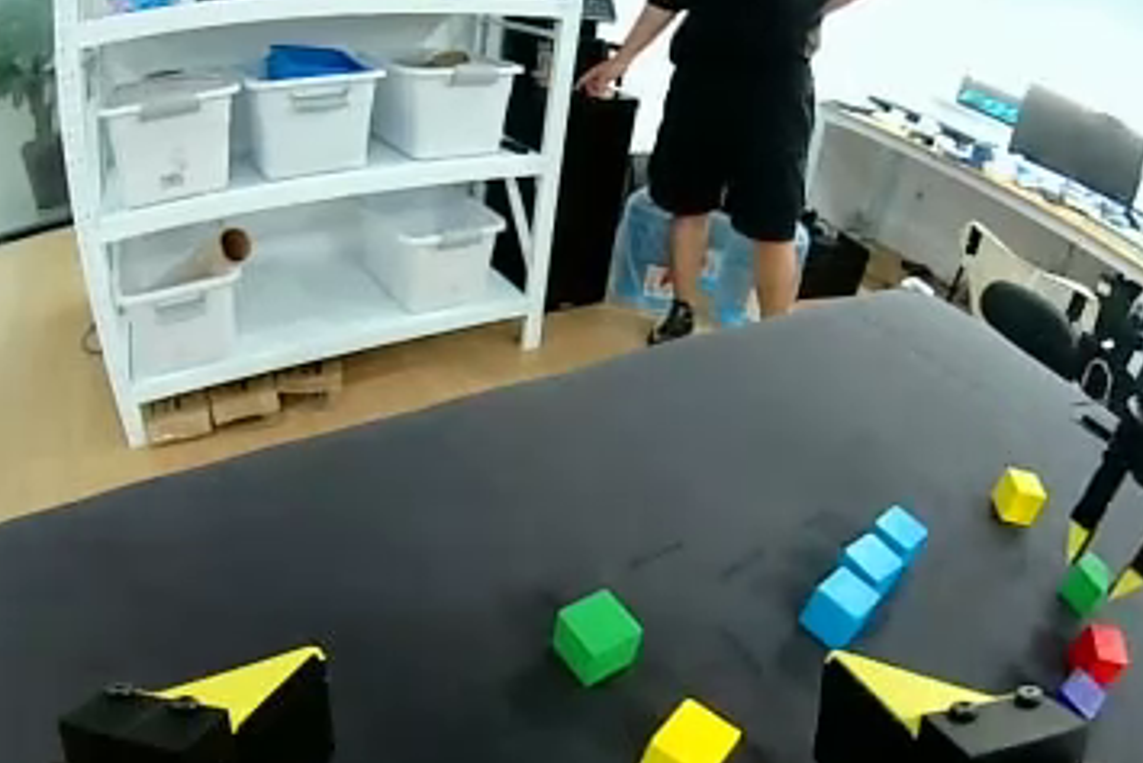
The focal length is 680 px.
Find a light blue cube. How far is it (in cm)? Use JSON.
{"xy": [903, 529], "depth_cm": 38.6}
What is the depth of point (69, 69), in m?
0.868
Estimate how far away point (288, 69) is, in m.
1.242
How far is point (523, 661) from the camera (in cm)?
31.6
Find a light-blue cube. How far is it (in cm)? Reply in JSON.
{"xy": [845, 600], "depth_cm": 33.4}
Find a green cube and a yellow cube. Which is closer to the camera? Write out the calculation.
Green cube: pixel (594, 632), depth ≈ 30.4 cm
Yellow cube: pixel (687, 751), depth ≈ 25.7 cm
Compare the depths: 25.7 < 30.4
Answer: yellow cube
